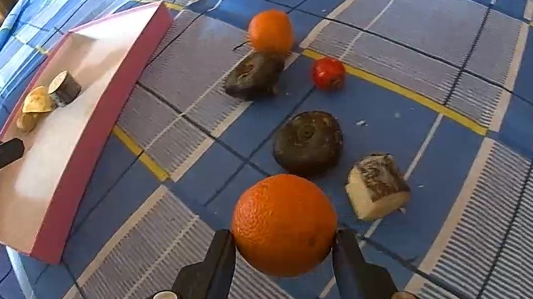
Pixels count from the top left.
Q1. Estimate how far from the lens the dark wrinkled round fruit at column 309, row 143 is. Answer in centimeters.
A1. Around 19.4 centimeters

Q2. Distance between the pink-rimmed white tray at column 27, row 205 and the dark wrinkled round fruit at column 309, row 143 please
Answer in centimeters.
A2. Around 27.6 centimeters

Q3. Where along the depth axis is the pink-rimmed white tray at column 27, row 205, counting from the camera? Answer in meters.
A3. Around 0.242 meters

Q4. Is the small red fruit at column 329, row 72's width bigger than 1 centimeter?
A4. Yes

